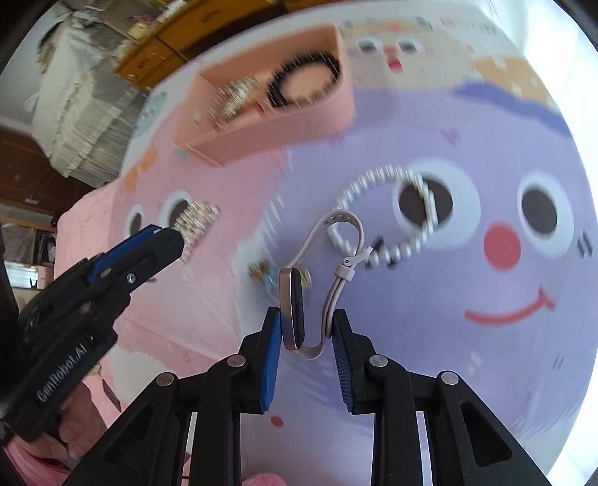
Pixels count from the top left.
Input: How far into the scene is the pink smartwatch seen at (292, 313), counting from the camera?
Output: 0.116 meters
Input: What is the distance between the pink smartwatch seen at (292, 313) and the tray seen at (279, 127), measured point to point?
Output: 0.141 meters
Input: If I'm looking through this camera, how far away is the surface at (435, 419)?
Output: 0.052 meters
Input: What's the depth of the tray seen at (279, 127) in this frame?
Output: 0.174 meters
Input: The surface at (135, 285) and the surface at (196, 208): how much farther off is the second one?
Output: 0.140 meters
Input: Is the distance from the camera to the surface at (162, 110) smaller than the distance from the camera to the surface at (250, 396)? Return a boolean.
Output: False
